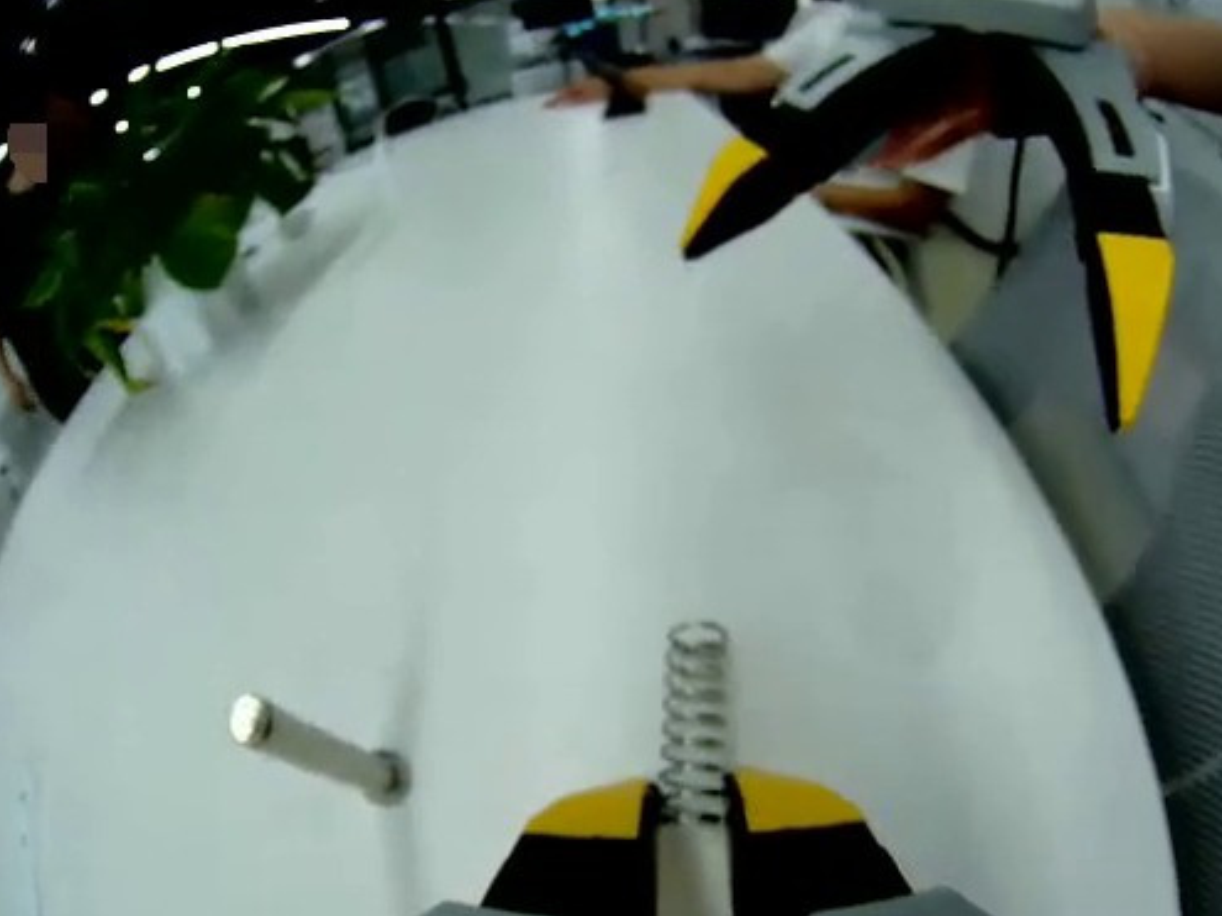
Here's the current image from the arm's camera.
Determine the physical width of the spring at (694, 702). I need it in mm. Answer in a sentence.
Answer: I'd estimate 18 millimeters.
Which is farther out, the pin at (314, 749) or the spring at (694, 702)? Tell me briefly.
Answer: The spring, by depth.
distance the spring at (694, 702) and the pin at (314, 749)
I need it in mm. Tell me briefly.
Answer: ~95 millimeters
